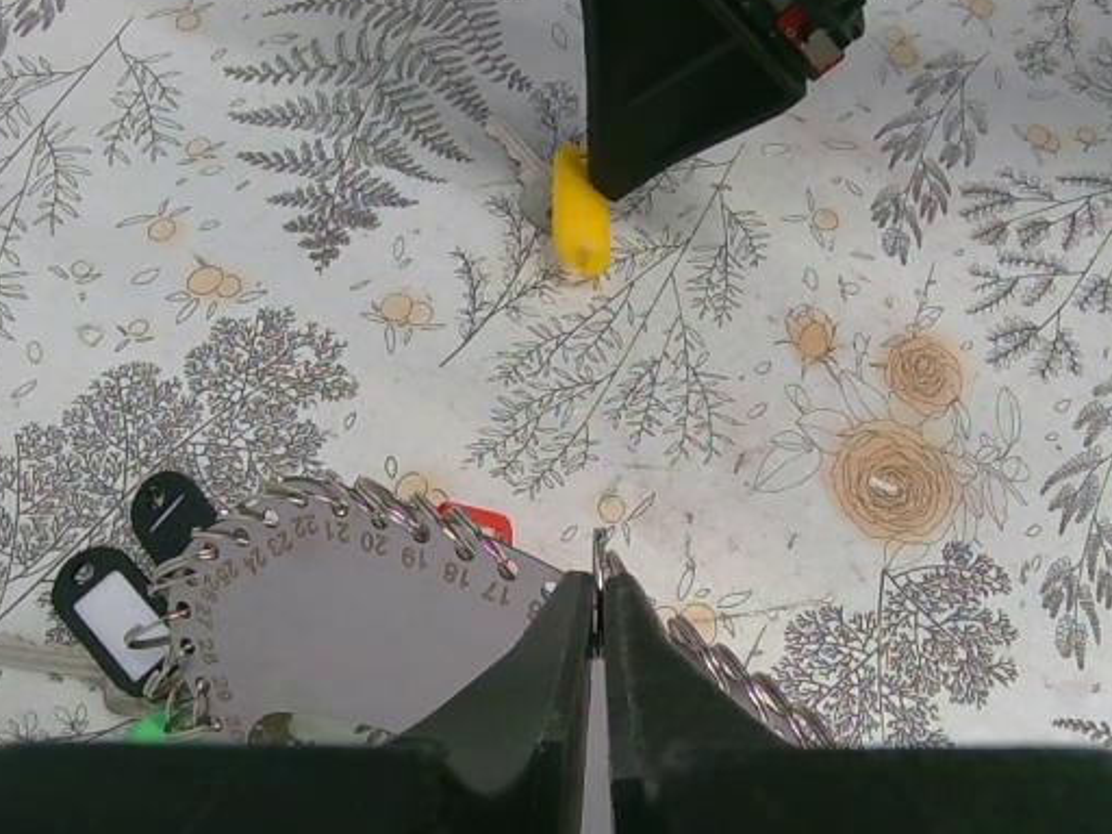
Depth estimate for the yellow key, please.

Looks like 26.7 cm.

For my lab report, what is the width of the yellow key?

I'd put it at 1.8 cm.

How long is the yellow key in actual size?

Maybe 4.3 cm.

